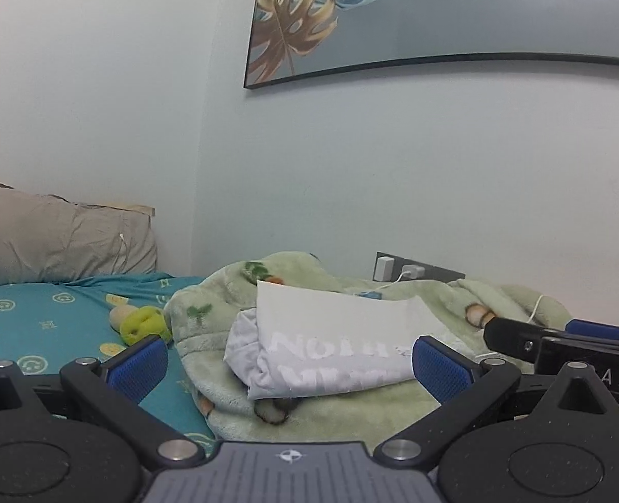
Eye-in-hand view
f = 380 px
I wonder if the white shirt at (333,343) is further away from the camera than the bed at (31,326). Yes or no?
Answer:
no
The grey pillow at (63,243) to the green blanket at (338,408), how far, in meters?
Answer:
~1.085 m
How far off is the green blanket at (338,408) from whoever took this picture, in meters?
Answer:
~0.403 m
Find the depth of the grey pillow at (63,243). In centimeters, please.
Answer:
~106.1 cm
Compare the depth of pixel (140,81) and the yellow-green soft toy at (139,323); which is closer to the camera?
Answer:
the yellow-green soft toy at (139,323)
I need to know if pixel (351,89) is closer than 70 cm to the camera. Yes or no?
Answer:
no
